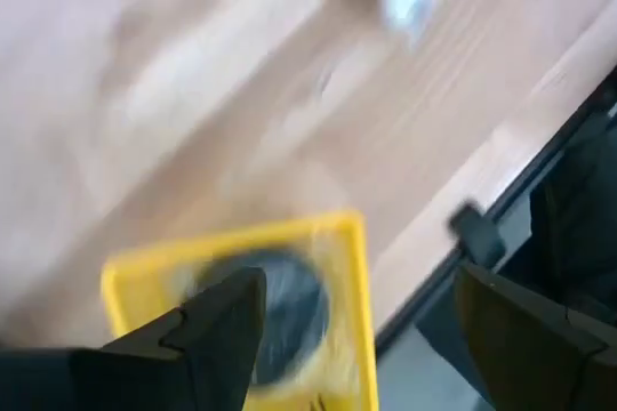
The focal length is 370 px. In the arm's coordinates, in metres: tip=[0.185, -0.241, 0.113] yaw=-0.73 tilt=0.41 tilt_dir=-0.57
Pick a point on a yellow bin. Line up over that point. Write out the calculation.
Yellow bin: pixel (141, 283)
Going straight down, the gripper lands at: (259, 186)
Offset right in the picture ≈ -0.066 m
Offset up in the picture ≈ -0.027 m
Picture right, in the arm's axes = (cos(yaw), sin(yaw)) = (cos(-0.73), sin(-0.73)) = (0.745, -0.667)
Picture up, in the arm's axes = (-sin(yaw), cos(yaw)) = (0.667, 0.745)
Move = offset right · picture right + offset up · picture up = -0.066 · (0.745, -0.667) + (-0.027) · (0.667, 0.745) = (-0.067, 0.024) m
New position = tip + move = (0.185, -0.241) + (-0.067, 0.024) = (0.118, -0.217) m
Distance to move = √((-0.067)² + 0.024²) = 0.071 m
Lined up to begin with (within 0.02 m)? 0.071 ≥ 0.02, so no
